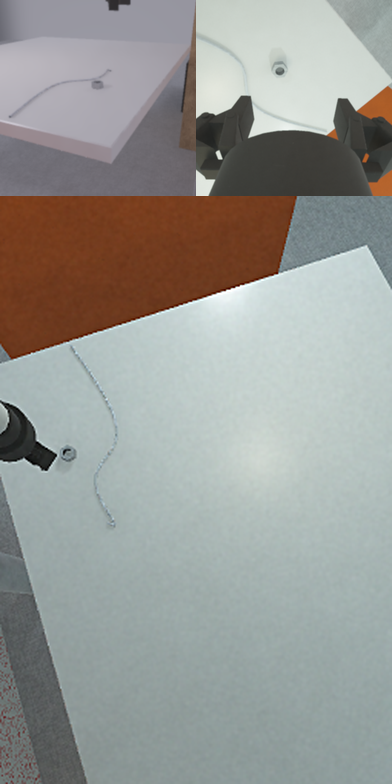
distance from camera to the nut seen at (281,73): 0.297 metres
the nut seen at (281,73) to the surface at (245,12) straight line: 0.111 metres
lens-to-surface at (245,12) distance: 0.236 metres
